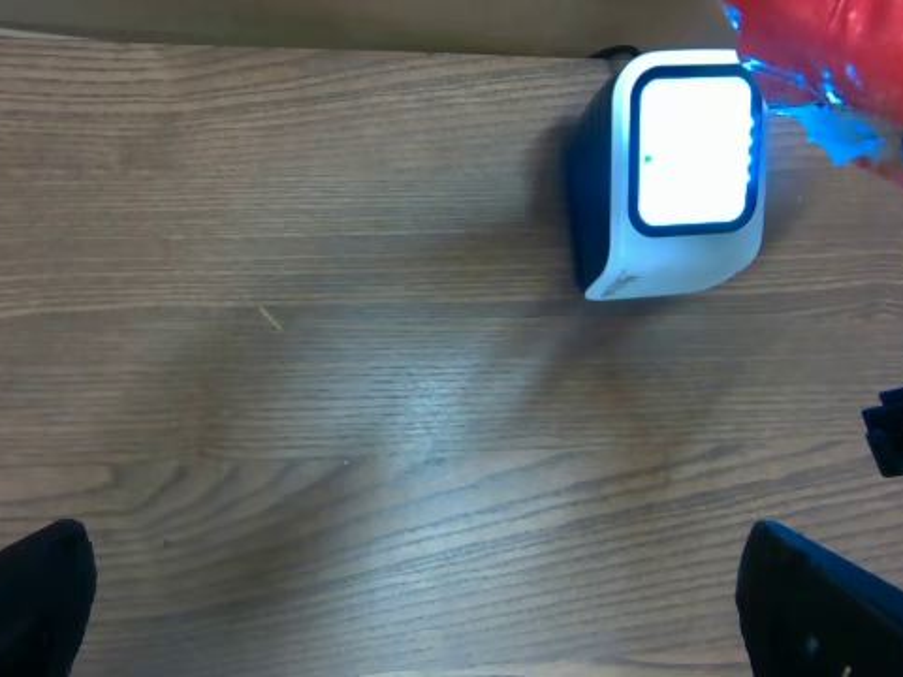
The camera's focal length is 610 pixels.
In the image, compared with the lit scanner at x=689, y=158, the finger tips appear lower.
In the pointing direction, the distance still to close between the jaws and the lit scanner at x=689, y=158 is 25.8 centimeters.
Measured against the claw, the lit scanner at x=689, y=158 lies right.
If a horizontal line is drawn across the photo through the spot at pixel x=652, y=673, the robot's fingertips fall above it.
